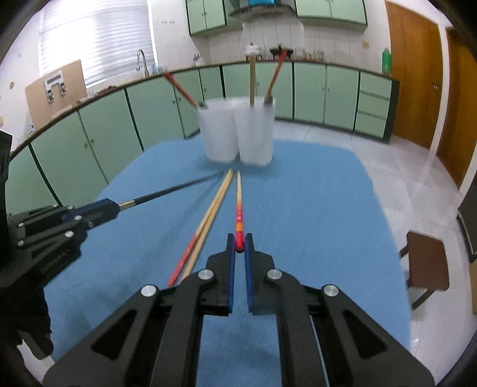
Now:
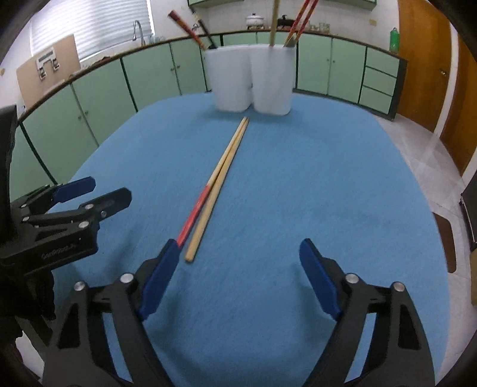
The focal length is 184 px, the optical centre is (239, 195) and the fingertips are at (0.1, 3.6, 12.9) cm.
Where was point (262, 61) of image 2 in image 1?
[245, 120]
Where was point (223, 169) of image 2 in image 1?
[209, 220]
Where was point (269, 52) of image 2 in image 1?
[251, 113]
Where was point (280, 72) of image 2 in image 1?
[261, 128]
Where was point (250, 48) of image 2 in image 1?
[234, 109]
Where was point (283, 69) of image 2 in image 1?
[263, 126]
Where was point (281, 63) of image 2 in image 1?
[262, 121]
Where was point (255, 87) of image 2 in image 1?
[240, 142]
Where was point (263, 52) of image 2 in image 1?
[245, 113]
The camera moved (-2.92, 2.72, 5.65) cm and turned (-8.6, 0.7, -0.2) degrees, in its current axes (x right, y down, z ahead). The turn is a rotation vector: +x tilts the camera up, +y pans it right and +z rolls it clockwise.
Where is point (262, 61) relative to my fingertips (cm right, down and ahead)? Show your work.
Same point in image 1: (245, 120)
Lens distortion: too large to triangulate
Depth ≈ 22.1 cm
Right of the camera ≈ 3.5 cm
Down from the camera ≈ -20.2 cm
From the fingertips = (right, down, depth) - fingertips = (3.5, -20.2, 22.1) - (0.1, 3.6, 12.9) = (3.4, -23.8, 9.2) cm
Is that point where the fingertips would close? no
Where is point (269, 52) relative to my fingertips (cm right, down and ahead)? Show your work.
Same point in image 1: (251, 113)
Lens distortion: too large to triangulate
Depth ≈ 20.5 cm
Right of the camera ≈ 4.5 cm
Down from the camera ≈ -20.8 cm
From the fingertips = (right, down, depth) - fingertips = (4.5, -20.8, 20.5) - (0.1, 3.6, 12.9) = (4.4, -24.4, 7.6) cm
Is that point where the fingertips would close? no
